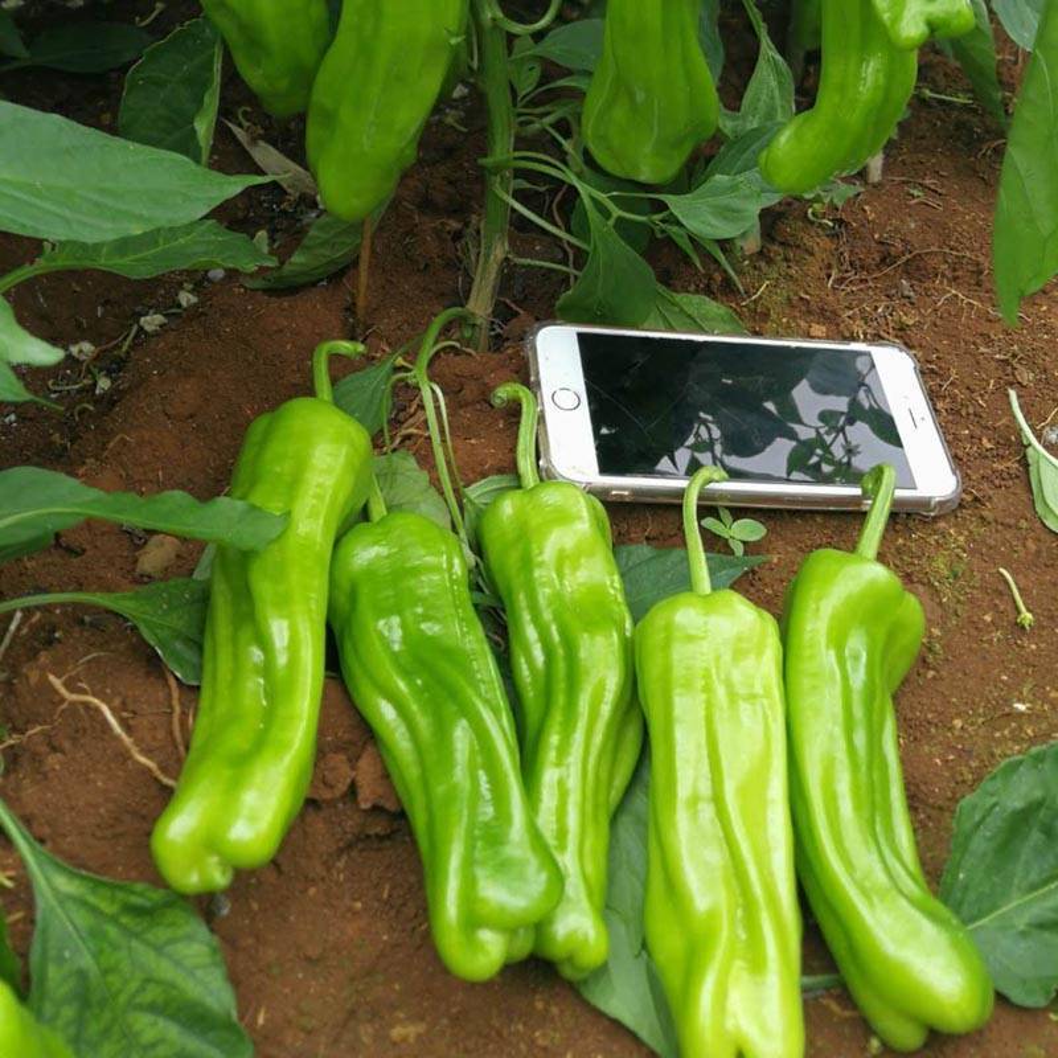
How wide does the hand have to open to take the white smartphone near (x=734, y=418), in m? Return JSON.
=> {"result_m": 0.059}
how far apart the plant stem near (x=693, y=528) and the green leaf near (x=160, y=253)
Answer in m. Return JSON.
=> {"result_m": 0.195}
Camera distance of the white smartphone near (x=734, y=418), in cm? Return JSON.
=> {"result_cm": 81.1}
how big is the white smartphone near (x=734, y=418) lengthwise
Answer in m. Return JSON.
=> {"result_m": 0.147}
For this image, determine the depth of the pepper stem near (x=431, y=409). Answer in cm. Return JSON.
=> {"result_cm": 75.7}
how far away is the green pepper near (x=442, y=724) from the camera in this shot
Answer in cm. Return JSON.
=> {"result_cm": 67.0}
